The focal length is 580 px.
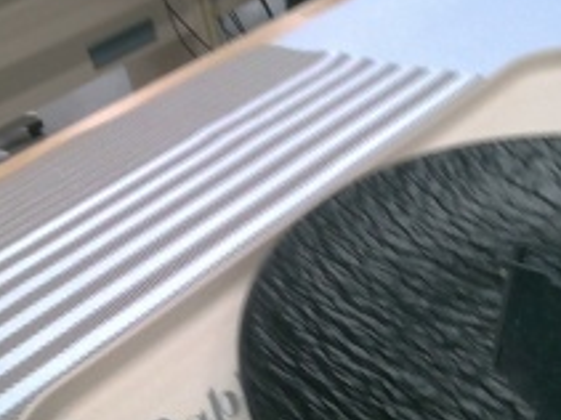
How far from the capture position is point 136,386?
0.724ft

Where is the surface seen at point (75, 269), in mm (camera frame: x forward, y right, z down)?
(295, -109, 32)

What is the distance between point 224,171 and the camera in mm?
354

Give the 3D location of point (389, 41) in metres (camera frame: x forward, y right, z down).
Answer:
(0.478, 0.082, -0.132)

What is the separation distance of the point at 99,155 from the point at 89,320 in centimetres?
18.0

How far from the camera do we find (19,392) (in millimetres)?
230

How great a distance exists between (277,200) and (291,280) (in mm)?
92

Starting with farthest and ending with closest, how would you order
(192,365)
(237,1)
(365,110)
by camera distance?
(237,1) → (365,110) → (192,365)

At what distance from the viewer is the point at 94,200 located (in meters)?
0.353

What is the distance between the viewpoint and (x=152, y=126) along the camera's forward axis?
0.431m

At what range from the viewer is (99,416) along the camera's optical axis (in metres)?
0.211

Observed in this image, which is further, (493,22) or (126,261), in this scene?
(493,22)

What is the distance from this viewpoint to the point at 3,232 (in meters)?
0.344

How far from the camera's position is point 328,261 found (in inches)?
9.47

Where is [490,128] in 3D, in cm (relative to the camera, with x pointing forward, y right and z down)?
(33.6, 11.0, -4.3)

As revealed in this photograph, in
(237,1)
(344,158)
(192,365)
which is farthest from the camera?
(237,1)

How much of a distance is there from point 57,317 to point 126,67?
1423 millimetres

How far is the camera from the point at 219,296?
25.5 centimetres

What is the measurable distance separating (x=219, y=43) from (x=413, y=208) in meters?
1.596

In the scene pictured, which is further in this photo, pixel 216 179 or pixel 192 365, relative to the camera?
pixel 216 179

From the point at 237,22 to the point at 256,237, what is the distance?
161.3 centimetres

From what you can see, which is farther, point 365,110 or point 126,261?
point 365,110

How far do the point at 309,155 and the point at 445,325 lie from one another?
162mm
